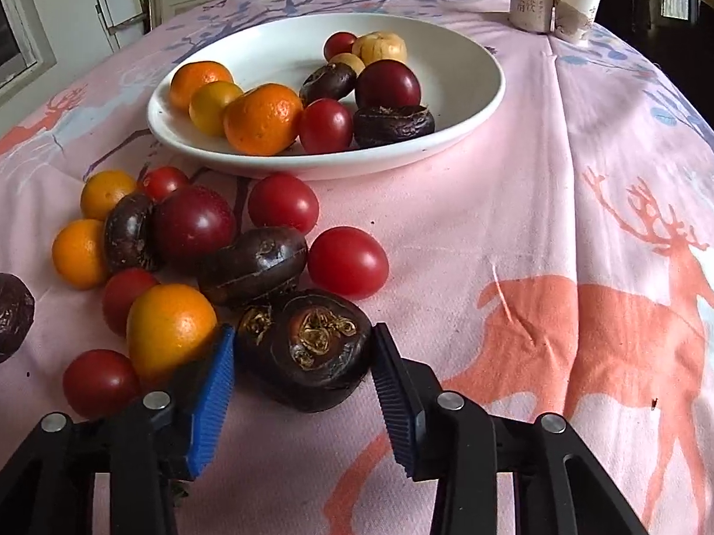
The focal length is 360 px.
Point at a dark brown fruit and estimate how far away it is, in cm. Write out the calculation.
Position in the image: (304, 345)
Endpoints: (240, 320), (366, 372)
Apparent size = √((366 − 240)² + (372 − 320)²) = 136 px
Physical size ≈ 4.5 cm
Depth = focal length × physical size ÷ apparent size = 360 × 4.5 ÷ 136 = 11.9 cm
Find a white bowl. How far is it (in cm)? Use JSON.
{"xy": [459, 77], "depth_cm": 23.2}
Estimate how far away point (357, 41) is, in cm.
24.8
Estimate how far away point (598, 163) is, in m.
0.17
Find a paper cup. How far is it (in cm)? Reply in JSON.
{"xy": [573, 22], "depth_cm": 31.1}
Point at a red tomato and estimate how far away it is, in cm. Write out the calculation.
Position in the image: (346, 264)
Endpoints: (310, 247), (387, 276)
Apparent size = √((387 − 310)² + (276 − 247)²) = 82 px
Physical size ≈ 3.1 cm
Depth = focal length × physical size ÷ apparent size = 360 × 3.1 ÷ 82 = 13.6 cm
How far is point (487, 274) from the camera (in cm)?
14.0
